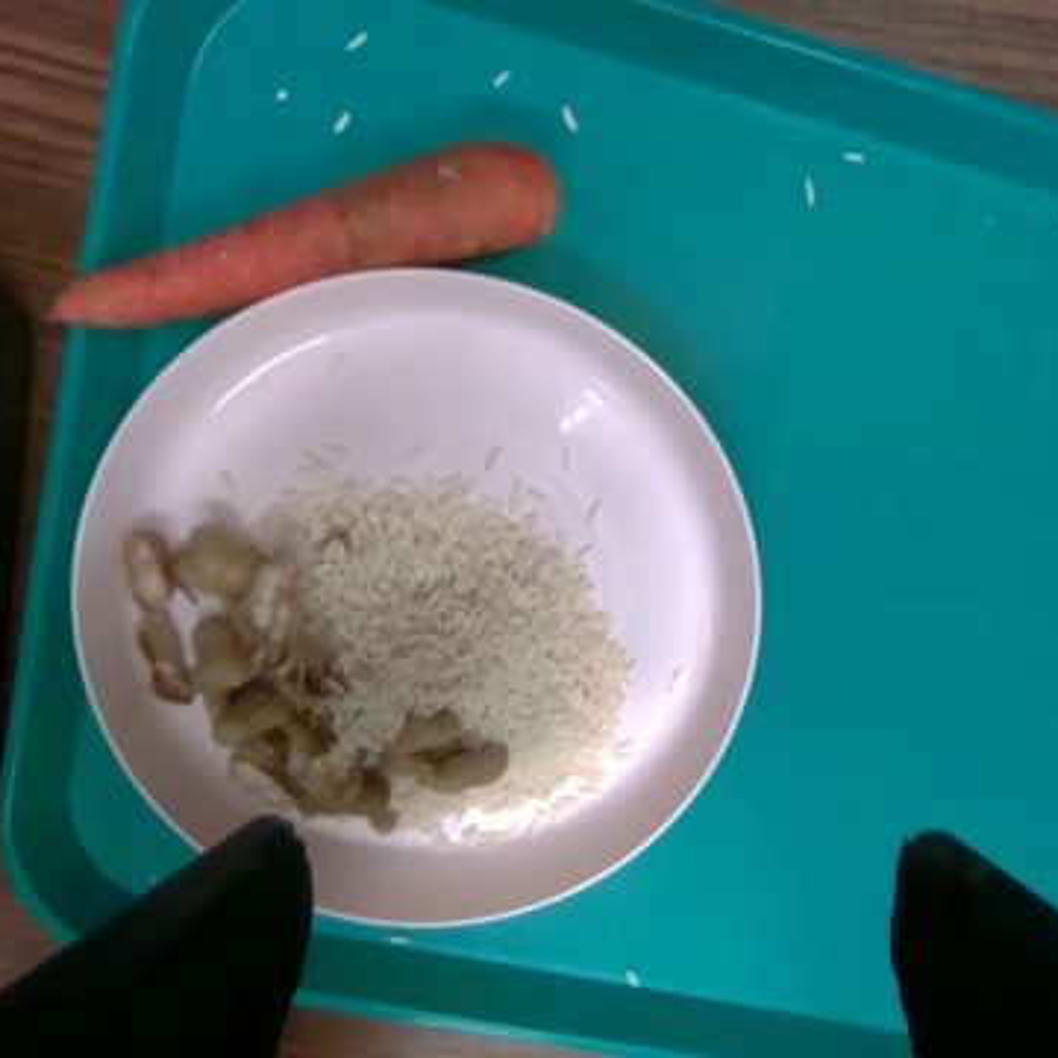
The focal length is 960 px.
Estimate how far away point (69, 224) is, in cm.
25.3
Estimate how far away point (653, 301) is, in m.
0.27
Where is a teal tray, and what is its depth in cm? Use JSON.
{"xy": [1056, 415], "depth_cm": 28.7}
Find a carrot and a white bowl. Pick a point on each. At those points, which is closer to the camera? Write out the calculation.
Carrot: pixel (456, 207), depth ≈ 23.4 cm
White bowl: pixel (377, 365), depth ≈ 25.9 cm
Compare the depths: 23.4 < 25.9
Closer: carrot
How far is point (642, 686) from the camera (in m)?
0.28
